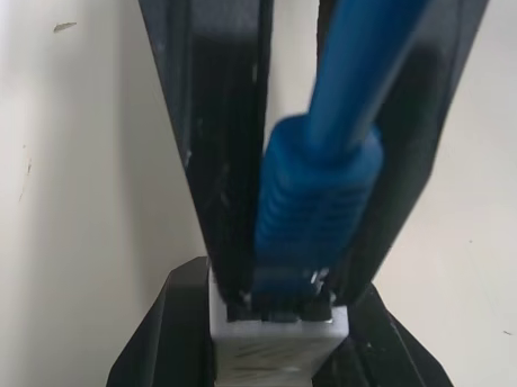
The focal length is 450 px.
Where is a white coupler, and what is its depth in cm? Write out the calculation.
Pixel: (277, 345)
Opposite edges: (209, 332), (345, 336)
Size in pixels = sqrt((345 - 209)**2 + (336 - 332)**2) = 136 px
True size ~ 2.0 cm
Distance = focal length * true size / size in pixels = 450 * 2.0 / 136 = 6.6 cm
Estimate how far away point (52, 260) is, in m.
0.104
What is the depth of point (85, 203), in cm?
11.1
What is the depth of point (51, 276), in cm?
10.2
